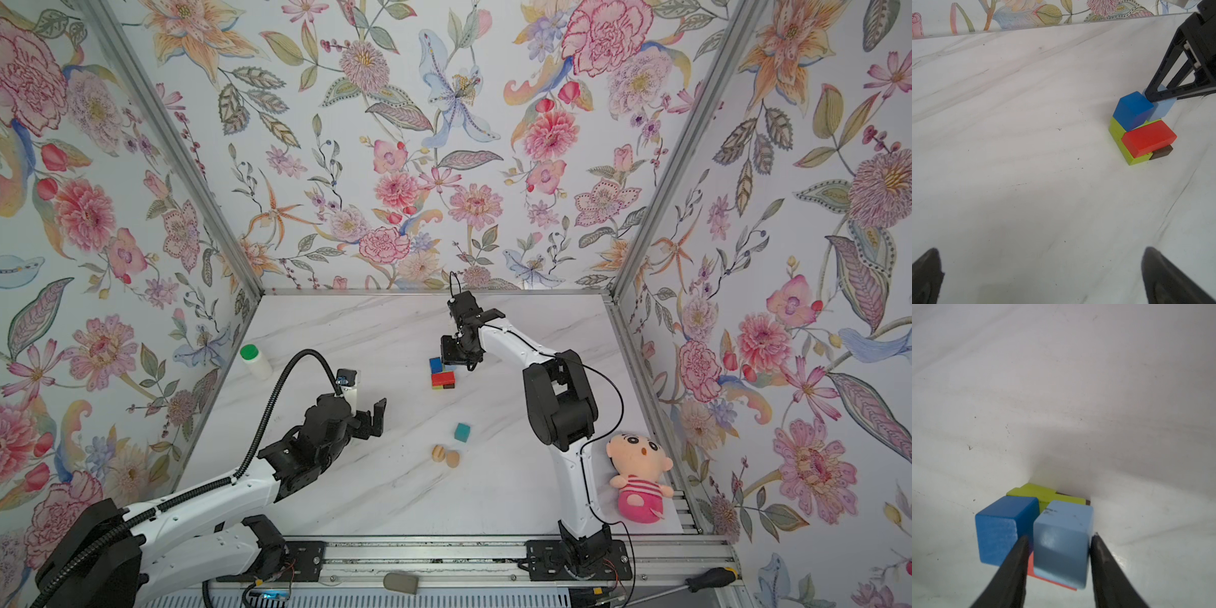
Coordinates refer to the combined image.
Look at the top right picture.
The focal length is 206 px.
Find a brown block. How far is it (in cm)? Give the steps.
Position in the image: (1161, 152)
Edge pixels: (1151, 156), (1172, 148)
Size in the image = sqrt((1172 - 1151)**2 + (156 - 148)**2) = 22 px
Real size ~ 2.9 cm
Depth = focal length * real size / size in the image = 206 * 2.9 / 22 = 27.2 cm
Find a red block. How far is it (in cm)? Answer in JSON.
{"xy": [1149, 138], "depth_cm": 25.8}
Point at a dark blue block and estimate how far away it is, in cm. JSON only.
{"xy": [1132, 111], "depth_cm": 24.3}
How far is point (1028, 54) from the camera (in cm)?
40.9
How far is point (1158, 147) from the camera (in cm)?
26.3
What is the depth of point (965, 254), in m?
0.209
